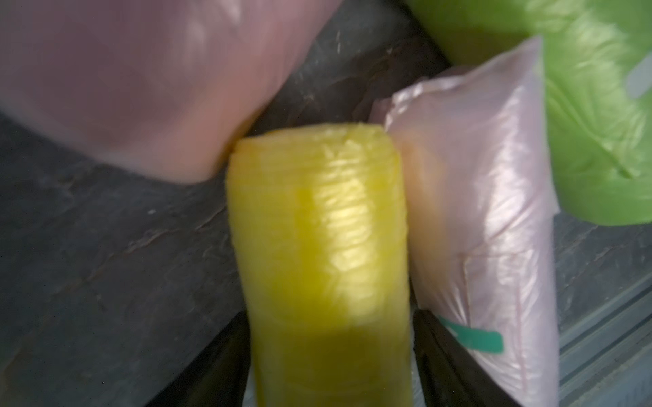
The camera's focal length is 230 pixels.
Sideways distance, fingertips to the teal sticker at (x=467, y=335)?
A: 4.6 centimetres to the left
B: 4.6 centimetres to the right
=> B
